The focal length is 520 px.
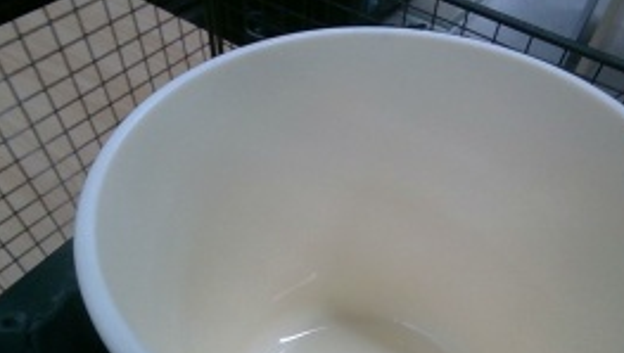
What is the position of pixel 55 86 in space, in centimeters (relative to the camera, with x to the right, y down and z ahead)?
(-20.6, -7.2, 42.5)

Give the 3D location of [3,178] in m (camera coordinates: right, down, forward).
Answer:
(-0.210, 0.002, 0.356)

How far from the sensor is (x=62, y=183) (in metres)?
0.35

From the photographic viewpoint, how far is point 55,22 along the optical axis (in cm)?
48.2

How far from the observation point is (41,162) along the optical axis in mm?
368

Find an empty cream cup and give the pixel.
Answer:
(392, 280)

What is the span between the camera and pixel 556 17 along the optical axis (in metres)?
1.71

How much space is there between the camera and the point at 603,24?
1296 mm

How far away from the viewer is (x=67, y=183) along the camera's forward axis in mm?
354

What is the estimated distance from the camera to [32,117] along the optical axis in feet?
1.31

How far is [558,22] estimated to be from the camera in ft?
5.54
